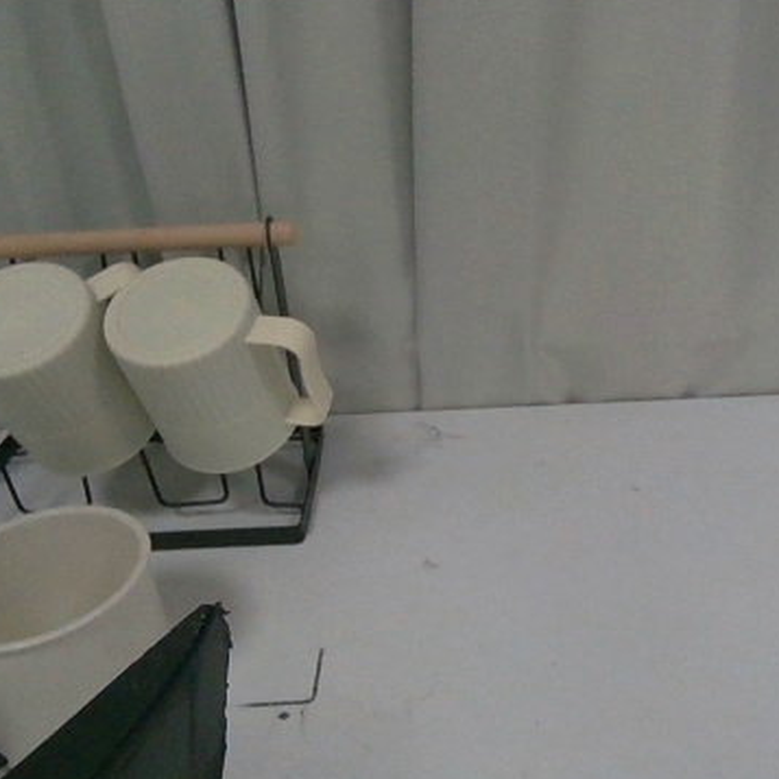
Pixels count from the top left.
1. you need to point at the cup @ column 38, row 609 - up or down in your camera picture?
down
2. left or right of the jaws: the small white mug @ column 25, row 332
left
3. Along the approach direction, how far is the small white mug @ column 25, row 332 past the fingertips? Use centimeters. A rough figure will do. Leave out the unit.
31
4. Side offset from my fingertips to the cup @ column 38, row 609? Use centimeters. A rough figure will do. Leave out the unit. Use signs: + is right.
-22
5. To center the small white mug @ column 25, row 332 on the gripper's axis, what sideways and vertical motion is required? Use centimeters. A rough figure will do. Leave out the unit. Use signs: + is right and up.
[-23, -11]
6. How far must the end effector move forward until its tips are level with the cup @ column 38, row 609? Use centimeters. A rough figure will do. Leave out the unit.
24
